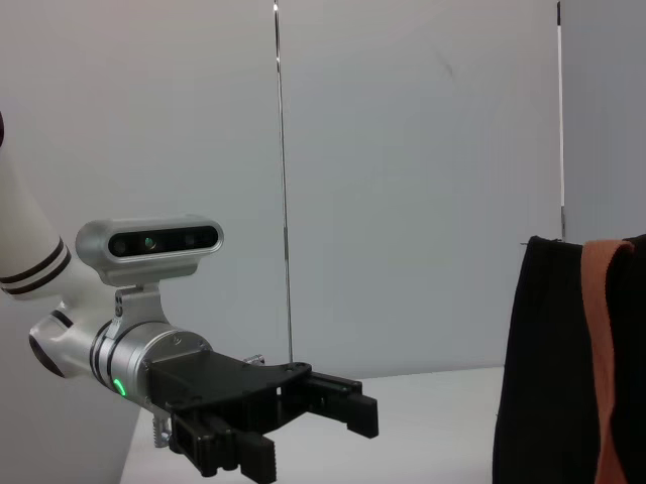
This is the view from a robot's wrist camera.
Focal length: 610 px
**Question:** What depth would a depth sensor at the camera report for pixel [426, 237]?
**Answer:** 85.1 centimeters

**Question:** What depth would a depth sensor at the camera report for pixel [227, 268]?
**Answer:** 81.1 centimeters

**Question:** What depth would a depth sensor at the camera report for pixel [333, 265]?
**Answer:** 83.3 centimeters

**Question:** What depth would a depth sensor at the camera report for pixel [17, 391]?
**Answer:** 77.4 centimeters

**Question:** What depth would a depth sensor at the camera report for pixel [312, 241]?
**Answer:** 82.6 centimeters

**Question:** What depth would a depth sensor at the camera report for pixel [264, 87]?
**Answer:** 80.7 centimeters

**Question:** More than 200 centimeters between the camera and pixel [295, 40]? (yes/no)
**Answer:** no

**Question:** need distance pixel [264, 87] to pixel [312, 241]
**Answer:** 21.4 centimeters

